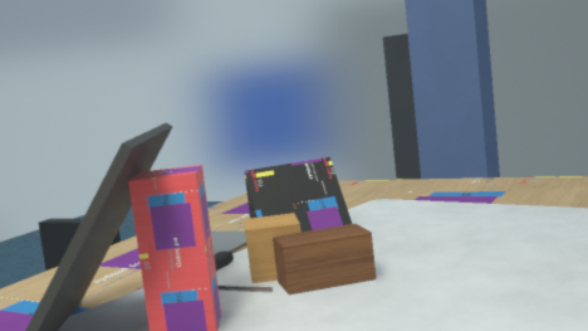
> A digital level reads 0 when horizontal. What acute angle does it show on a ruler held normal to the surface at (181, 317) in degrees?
0
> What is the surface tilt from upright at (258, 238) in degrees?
0
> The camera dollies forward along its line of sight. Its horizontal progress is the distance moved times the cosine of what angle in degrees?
8
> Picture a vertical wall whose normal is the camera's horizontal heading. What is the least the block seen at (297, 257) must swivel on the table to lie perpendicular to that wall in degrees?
76
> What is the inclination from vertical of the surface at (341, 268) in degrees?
0
